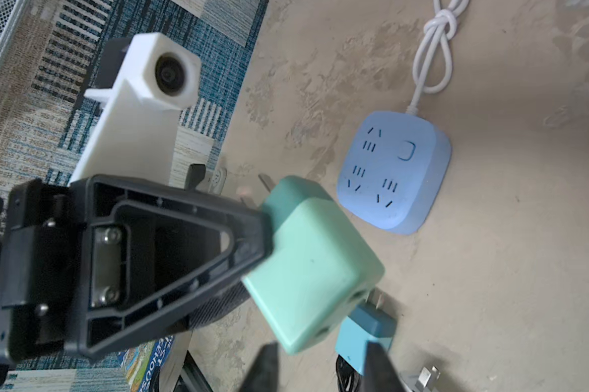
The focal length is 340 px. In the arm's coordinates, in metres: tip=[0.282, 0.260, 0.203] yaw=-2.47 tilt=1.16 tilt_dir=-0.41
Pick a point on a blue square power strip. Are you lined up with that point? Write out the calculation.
Blue square power strip: at (395, 170)
Going straight down, the gripper lands at: (548, 365)
Offset right in the picture ≈ -0.072 m
Offset up in the picture ≈ 0.141 m
Picture right, in the arm's axes = (cos(yaw), sin(yaw)) = (cos(-2.47), sin(-2.47)) = (-0.783, -0.622)
Picture up, in the arm's axes = (-sin(yaw), cos(yaw)) = (0.622, -0.783)
Move = offset right × picture right + offset up × picture up = -0.072 × (-0.783, -0.622) + 0.141 × (0.622, -0.783) = (0.144, -0.066) m
Target = tip + move = (0.282, 0.260) + (0.144, -0.066) = (0.426, 0.194) m
Distance to move = √(0.144² + (-0.066)²) = 0.158 m
Lined up (within 0.02 m)? 0.158 ≥ 0.02, so no
